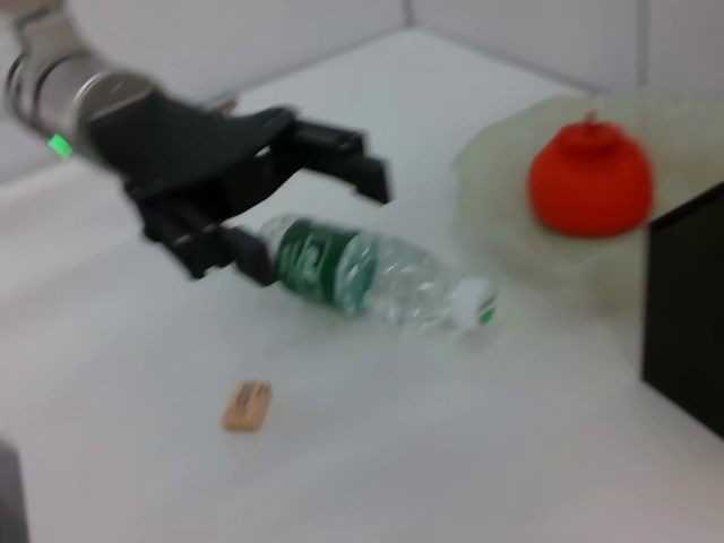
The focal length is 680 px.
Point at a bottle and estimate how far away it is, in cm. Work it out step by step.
Location: (358, 272)
Edge pixels: (367, 317), (384, 235)
Size in the image = sqrt((384 - 367)^2 + (317 - 235)^2) = 84 px
Actual size ≈ 5.9 cm
Depth = focal length * actual size / size in the image = 680 * 5.9 / 84 = 47.8 cm
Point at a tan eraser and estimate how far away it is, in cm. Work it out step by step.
Location: (247, 407)
Edge pixels: (238, 430), (257, 381)
Size in the image = sqrt((257 - 238)^2 + (430 - 381)^2) = 53 px
Actual size ≈ 3.3 cm
Depth = focal length * actual size / size in the image = 680 * 3.3 / 53 = 42.3 cm
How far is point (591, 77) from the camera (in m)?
0.659
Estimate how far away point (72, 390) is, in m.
0.481
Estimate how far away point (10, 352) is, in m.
0.531
